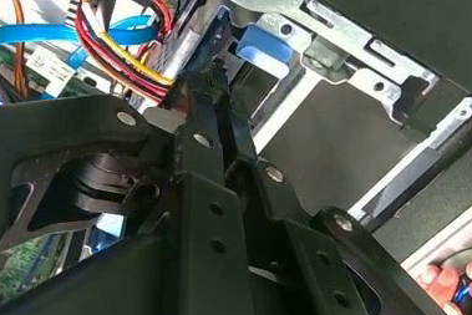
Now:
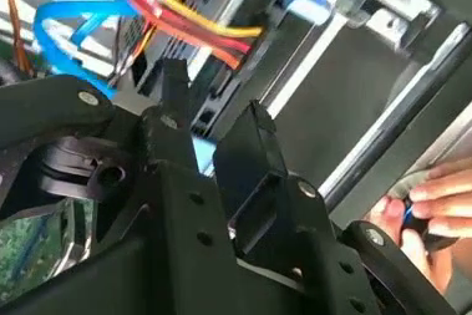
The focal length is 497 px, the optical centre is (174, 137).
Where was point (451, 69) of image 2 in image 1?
[458, 148]
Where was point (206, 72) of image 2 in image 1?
hidden
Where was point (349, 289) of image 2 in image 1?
on the gripper
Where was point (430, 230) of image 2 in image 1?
out of view
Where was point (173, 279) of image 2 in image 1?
on the gripper
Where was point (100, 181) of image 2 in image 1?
on the gripper
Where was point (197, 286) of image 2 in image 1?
on the gripper
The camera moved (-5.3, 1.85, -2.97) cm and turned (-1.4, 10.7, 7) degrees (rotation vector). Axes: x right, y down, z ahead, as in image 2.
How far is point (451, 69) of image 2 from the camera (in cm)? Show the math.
Match in image 1: (458, 148)
Lens distortion: small
Corrected for the turn = (458, 148) rotated by (1.4, -10.7, -7) degrees = (344, 109)
Disparity in x = 344 - 451 = -107 px
Pixels from centre = 344 - 174 = 170 px
Depth = (focal length * move right - pixels from centre * move ahead) / disparity = (497 * (-5.3) - 170 * (-2.97)) / (-107) = (-2634.1 - (-504.9)) / (-107) = -2129.2 / (-107) = 19.9 cm
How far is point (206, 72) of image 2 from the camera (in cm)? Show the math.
Match in image 1: hidden, so can't triangulate
Depth by eye ≈ 20.4 cm
